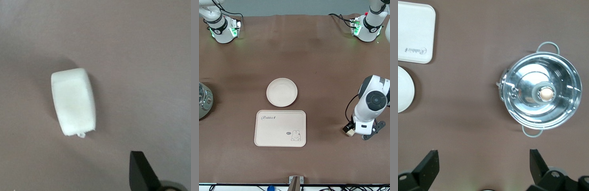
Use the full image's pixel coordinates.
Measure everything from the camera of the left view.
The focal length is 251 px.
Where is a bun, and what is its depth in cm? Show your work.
Pixel: (73, 101)
Edge pixels: (54, 107), (94, 100)
Size in the image = √((94 − 54)² + (107 − 100)²) = 41 px
True size ≈ 3.7 cm
Distance = focal length × true size ÷ size in the image = 251 × 3.7 ÷ 41 = 22.7 cm
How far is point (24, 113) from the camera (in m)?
0.27
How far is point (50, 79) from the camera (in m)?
0.27
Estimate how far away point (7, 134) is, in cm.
27.6
